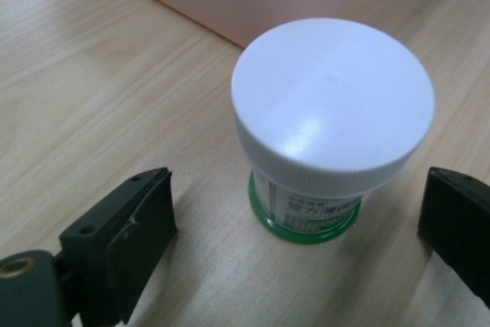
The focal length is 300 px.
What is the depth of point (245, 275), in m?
0.09
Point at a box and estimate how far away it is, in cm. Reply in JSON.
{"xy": [218, 17], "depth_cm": 13.7}
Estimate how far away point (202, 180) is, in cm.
10.8
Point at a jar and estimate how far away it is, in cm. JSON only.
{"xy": [324, 128], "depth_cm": 5.4}
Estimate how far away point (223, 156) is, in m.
0.11
